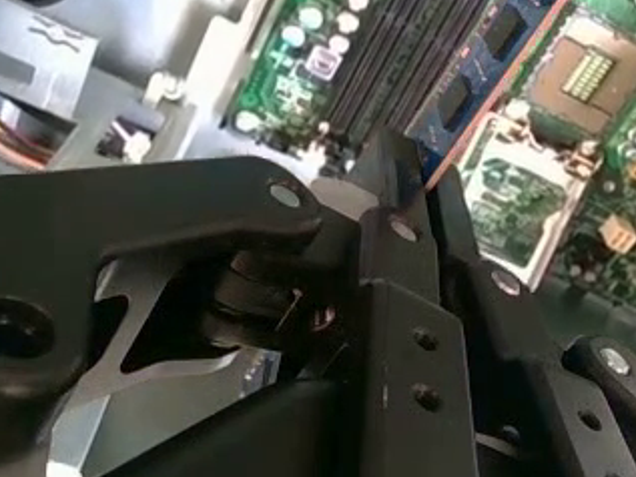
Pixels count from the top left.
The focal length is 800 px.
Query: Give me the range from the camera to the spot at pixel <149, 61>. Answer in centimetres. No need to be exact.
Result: 33
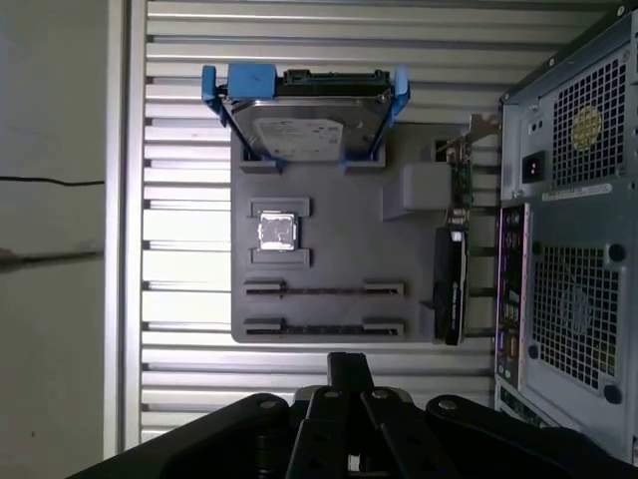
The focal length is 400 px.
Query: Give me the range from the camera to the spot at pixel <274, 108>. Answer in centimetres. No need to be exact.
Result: 23
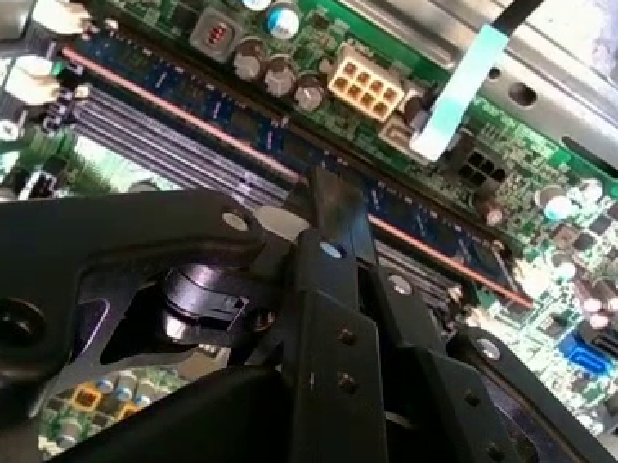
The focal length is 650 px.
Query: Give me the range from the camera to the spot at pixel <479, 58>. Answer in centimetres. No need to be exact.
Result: 16
